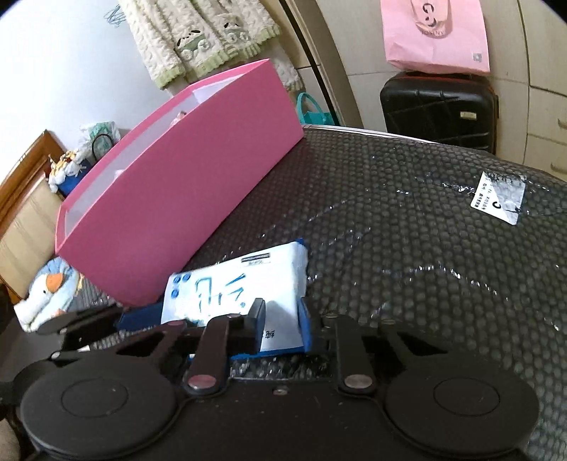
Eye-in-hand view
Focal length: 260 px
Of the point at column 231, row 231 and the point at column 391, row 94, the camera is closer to the point at column 231, row 231.
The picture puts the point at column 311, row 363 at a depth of 0.138 m.
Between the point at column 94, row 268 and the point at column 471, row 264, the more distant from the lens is the point at column 94, row 268.
